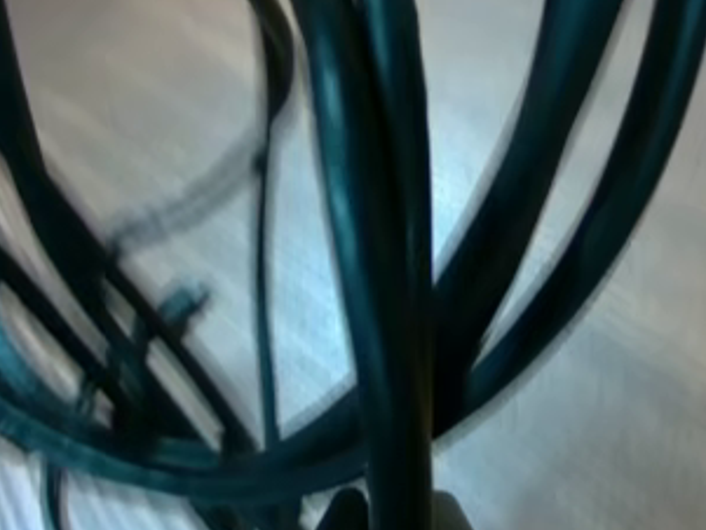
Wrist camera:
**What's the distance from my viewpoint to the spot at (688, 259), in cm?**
Approx. 29.0 cm.

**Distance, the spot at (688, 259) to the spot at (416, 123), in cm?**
Approx. 25.2 cm.

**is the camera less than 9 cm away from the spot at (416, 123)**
Yes.

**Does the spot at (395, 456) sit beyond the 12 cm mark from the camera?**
No.

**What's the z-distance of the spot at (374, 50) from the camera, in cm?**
Approx. 7.1 cm.

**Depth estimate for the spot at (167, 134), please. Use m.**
Approx. 0.434 m.

